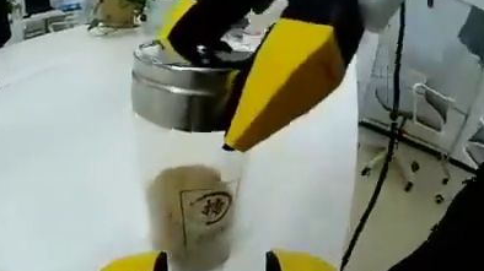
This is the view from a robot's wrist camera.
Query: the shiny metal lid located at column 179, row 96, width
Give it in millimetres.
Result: My estimate is 24 millimetres.
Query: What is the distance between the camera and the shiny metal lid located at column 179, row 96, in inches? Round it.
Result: It's about 3 inches away.
